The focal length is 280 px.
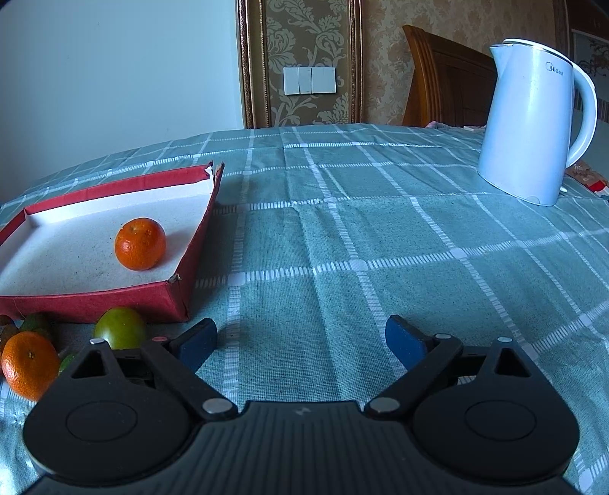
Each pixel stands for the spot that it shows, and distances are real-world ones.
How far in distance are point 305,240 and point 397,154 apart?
0.941ft

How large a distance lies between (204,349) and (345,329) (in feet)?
0.26

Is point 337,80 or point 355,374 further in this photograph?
point 337,80

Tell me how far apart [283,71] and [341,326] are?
0.81 m

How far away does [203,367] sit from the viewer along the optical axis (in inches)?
5.55

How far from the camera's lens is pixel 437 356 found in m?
0.08

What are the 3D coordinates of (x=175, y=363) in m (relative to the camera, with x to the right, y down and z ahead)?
(-0.037, 0.032, 0.073)

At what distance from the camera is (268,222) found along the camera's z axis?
0.26m

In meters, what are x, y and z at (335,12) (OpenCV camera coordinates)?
(0.103, -0.757, 0.653)

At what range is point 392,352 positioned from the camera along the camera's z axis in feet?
0.46

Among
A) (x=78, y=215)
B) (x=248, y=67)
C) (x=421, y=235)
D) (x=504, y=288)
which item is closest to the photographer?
(x=504, y=288)

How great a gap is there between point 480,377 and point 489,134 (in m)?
0.41

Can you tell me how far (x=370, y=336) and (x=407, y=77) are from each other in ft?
3.74

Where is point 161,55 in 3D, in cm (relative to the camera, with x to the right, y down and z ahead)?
(-41.4, -58.1, 60.9)

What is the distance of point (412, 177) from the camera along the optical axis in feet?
1.13

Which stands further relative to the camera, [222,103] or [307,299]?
[222,103]

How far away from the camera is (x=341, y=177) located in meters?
0.34

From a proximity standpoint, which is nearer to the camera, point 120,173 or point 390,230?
point 390,230

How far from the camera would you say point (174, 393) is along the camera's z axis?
62mm

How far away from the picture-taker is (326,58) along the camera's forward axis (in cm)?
73.9

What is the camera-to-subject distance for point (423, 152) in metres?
0.44

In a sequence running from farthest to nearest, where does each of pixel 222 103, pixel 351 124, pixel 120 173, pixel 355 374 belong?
1. pixel 222 103
2. pixel 351 124
3. pixel 120 173
4. pixel 355 374

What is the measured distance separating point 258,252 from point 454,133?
65.8 centimetres
